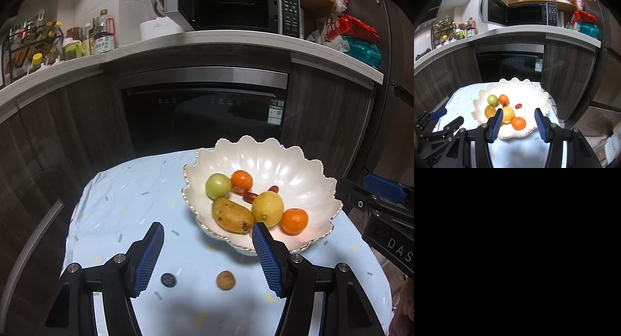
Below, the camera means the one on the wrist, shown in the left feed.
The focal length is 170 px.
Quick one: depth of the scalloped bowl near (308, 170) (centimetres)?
32 cm
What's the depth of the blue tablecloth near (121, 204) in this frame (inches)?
12 in
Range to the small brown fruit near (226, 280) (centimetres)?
18 cm
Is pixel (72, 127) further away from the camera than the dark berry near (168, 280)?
Yes
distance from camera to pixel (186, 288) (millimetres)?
191 mm
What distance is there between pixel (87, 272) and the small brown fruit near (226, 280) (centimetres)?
18 cm
